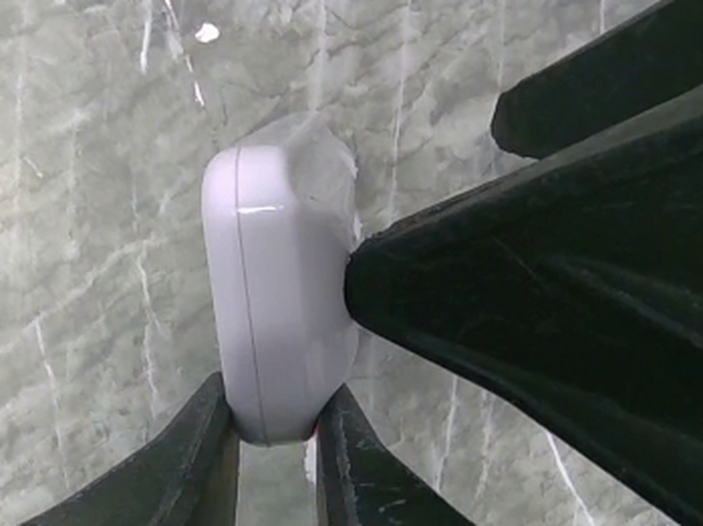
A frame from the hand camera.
What distance separates the surface at (510, 373) from the camera? Answer in inches.
=> 4.6in
Tell me how far into the scene the surface at (272, 204) sits, measured from the camera. Answer in inches.
=> 4.5in
Depth estimate for the surface at (486, 107), please. Answer in inches.
=> 10.7in
From the camera, how far is the surface at (625, 192)? Answer in inches.
=> 3.8in
Determine whether the surface at (665, 19) or the surface at (633, 210) is closer to the camera.
=> the surface at (633, 210)
How far would I have to move to get from the surface at (546, 208) to the surface at (510, 373) in a straight line? Answer in inches.
=> 1.1in
Along the viewing direction, how far away is the surface at (546, 208)? Answer in inches.
=> 4.1in
